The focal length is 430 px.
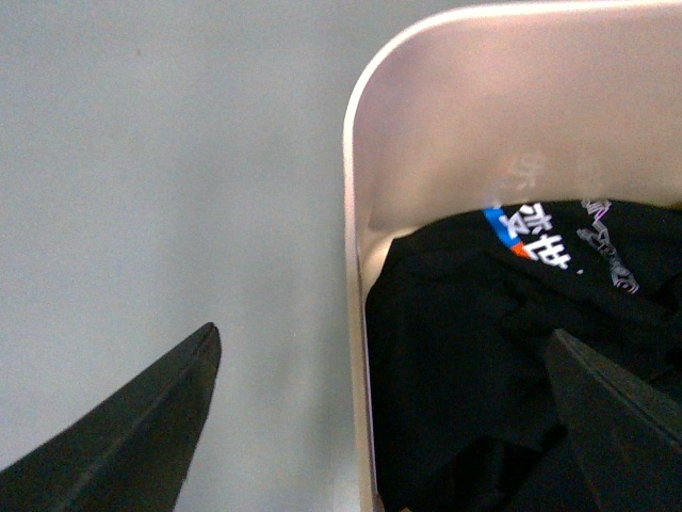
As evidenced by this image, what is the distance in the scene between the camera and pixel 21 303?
0.36m

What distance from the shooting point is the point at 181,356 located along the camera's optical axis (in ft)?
0.28

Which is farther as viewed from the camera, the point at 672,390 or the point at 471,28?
the point at 672,390

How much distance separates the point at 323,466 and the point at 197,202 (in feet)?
0.82

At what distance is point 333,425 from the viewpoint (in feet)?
1.09

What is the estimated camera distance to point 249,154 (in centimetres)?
40.4

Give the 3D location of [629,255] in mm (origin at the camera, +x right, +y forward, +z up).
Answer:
(215, 314, 5)

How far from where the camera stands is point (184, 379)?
81 millimetres

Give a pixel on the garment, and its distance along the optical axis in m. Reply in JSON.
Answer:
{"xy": [480, 353], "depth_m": 0.298}

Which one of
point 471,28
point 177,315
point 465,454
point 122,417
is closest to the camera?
point 122,417

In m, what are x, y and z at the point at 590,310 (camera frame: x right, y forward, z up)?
(0.182, 0.307, -0.035)

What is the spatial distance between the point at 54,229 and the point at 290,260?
0.22 m

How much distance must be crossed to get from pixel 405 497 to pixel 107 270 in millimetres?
304

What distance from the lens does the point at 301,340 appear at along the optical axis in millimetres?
351

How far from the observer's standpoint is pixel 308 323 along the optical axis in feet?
1.17

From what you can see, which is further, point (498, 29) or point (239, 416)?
point (239, 416)

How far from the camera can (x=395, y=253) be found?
33.7 centimetres
